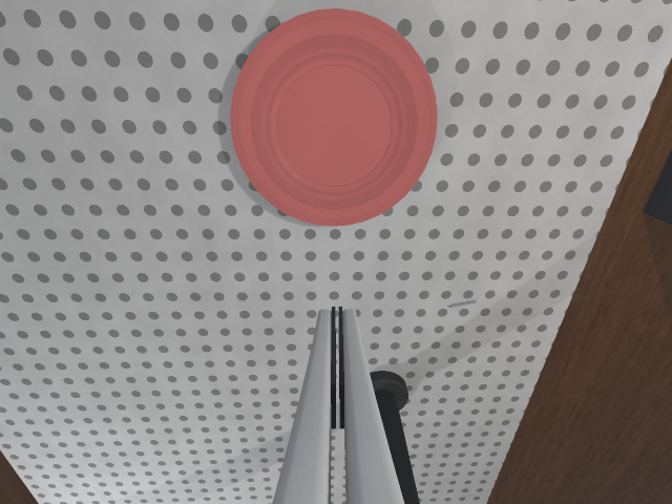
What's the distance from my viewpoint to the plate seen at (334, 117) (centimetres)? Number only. 37.2
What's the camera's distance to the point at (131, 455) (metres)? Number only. 0.640
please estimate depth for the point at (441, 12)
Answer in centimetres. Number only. 33.5
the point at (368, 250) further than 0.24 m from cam yes
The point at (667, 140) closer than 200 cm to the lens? yes
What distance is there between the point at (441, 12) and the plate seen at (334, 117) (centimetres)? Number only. 13.9
